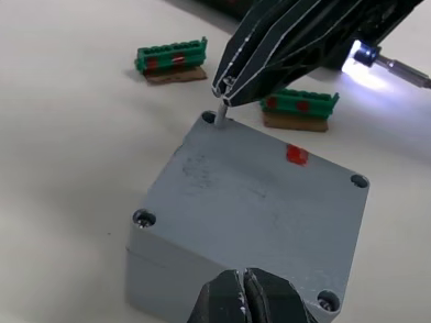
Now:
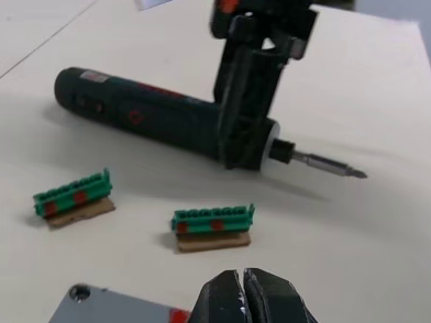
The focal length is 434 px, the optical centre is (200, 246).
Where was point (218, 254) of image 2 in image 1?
[299, 135]
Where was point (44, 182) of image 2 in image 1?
[141, 43]
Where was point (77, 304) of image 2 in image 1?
[208, 126]
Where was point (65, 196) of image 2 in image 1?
[166, 54]
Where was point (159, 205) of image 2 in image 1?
hidden
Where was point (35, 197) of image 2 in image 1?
[140, 50]
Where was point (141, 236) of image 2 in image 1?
hidden
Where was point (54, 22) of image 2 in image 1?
out of view
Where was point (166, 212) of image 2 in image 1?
hidden
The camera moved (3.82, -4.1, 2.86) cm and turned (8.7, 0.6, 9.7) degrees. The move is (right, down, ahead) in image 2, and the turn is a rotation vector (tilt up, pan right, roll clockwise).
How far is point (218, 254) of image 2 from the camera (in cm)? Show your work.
Match in image 1: (299, 135)
Lens distortion: small
Corrected for the turn = (299, 135) rotated by (-8.7, -0.6, -9.7) degrees = (277, 189)
Shift in y = 189 − 254 = -65 px
Pixels from centre = 189 − 246 = -57 px
Depth = (focal length × move down − pixels from centre × move ahead) ÷ shift = (434 × (-4.1) − (-57) × 2.86) ÷ (-65) = (-1779.4 − (-163.02)) ÷ (-65) = -1616.38 ÷ (-65) = 24.9 cm
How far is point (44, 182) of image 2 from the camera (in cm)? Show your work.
Match in image 1: (141, 43)
Lens distortion: small
Corrected for the turn = (141, 43) rotated by (-8.7, -0.6, -9.7) degrees = (113, 130)
Shift in x = 113 − 44 = 69 px
Pixels from centre = 113 − 200 = -87 px
Depth = (focal length × move right − pixels from centre × move ahead) ÷ shift = (434 × 3.82 − (-87) × 2.86) ÷ 69 = (1657.88 − (-248.82)) ÷ 69 = 1906.7 ÷ 69 = 27.6 cm
